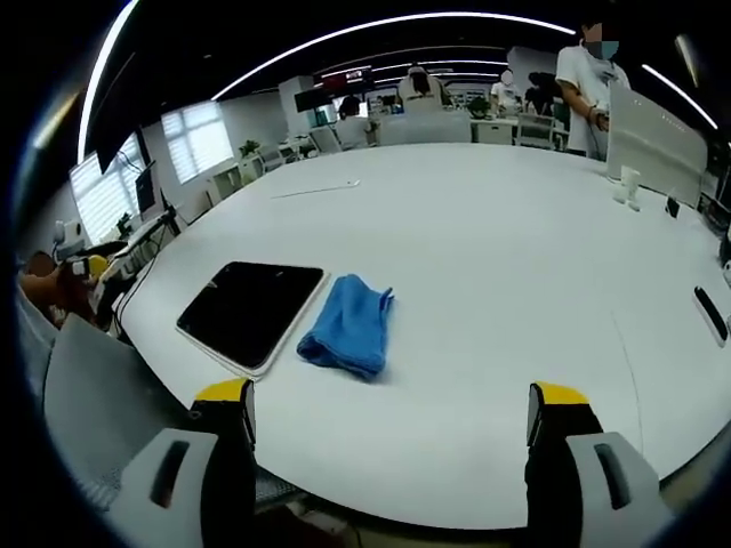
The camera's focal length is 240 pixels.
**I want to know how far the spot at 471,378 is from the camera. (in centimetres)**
16.9 centimetres

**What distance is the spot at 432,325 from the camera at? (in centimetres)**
21.7 centimetres

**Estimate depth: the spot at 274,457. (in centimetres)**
13.6 centimetres

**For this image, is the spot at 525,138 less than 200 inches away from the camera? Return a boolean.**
true

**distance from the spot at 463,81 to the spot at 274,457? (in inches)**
206.7 inches

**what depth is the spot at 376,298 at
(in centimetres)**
24.6 centimetres

